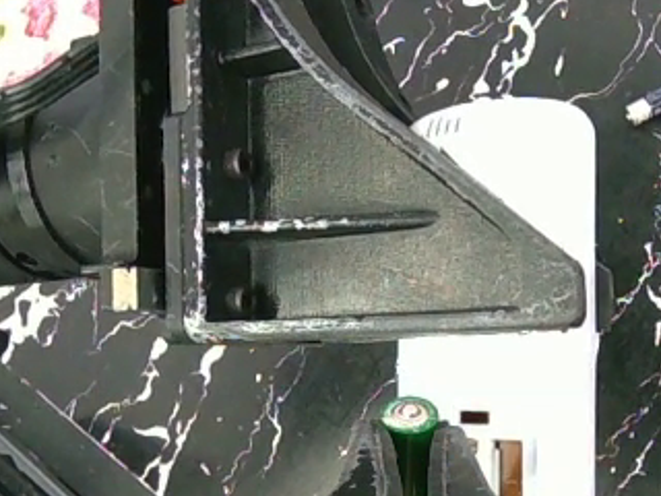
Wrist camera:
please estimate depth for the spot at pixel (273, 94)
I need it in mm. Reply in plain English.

The depth of the spot at pixel (273, 94) is 188 mm.

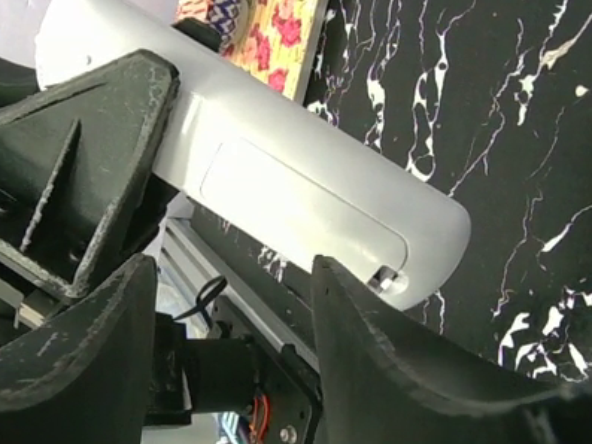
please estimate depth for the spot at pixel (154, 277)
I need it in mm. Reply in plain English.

The depth of the spot at pixel (154, 277) is 141 mm.

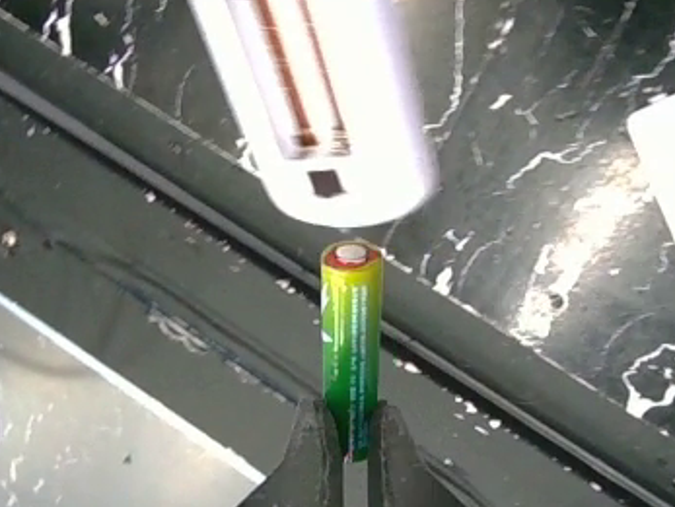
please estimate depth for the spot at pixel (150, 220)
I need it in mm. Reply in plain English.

The depth of the spot at pixel (150, 220) is 416 mm.

